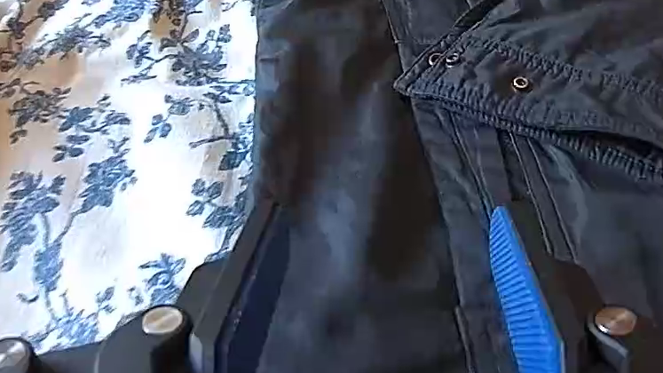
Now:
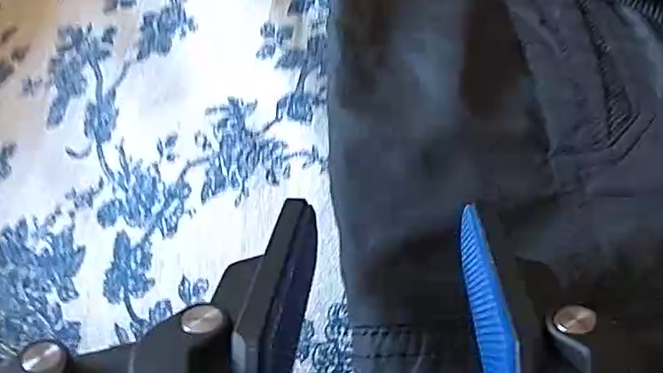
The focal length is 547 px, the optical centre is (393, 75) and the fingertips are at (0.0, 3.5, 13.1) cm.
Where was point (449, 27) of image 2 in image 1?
[368, 184]
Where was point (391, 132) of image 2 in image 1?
[299, 302]
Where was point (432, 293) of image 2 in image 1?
out of view
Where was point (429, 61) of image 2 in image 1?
[343, 223]
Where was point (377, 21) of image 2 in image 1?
[297, 181]
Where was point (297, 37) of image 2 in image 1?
[226, 194]
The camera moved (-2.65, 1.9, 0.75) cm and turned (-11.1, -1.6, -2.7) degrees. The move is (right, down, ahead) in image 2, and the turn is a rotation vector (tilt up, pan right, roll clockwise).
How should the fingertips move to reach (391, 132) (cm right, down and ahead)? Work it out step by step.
Match in image 1: (299, 302)
Lens distortion: too large to triangulate
Depth ~ 15.9 cm
Right of the camera = (x - centre x) * depth / focal length = (391 - 393) * 15.9 / 547 = -0.1 cm
Down from the camera = (y - centre y) * depth / focal length = (132 - 75) * 15.9 / 547 = 1.7 cm
Offset = (right, down, depth) - fingertips = (-0.1, 1.7, 15.9) - (0.0, 3.5, 13.1) = (-0.1, -1.8, 2.8) cm
Would the fingertips close on that exact spot? no
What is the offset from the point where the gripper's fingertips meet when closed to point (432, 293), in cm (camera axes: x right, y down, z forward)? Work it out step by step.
Match in image 1: out of view, so can't triangulate
Depth ~ 13.0 cm
Right of the camera ~ 1.0 cm
Down from the camera ~ 5.5 cm
Offset = (right, down, depth) - fingertips = (1.0, 5.5, 13.0) - (0.0, 3.5, 13.1) = (1.0, 2.0, -0.1) cm
Would the fingertips close on that exact spot? no
